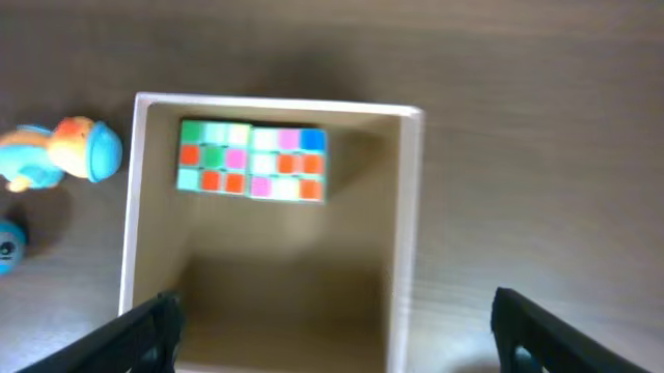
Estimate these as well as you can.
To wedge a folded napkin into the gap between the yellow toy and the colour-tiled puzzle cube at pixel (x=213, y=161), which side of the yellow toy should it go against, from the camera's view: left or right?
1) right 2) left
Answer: 1
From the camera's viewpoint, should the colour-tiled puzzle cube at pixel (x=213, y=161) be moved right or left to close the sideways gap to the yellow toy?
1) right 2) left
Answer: 2
